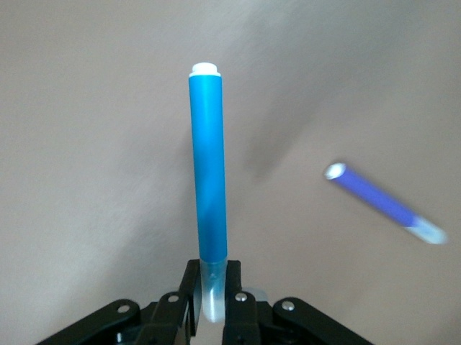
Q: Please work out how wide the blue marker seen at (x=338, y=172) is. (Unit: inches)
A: 0.7 inches
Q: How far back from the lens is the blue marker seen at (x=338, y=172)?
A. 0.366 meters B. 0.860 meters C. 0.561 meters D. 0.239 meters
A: D
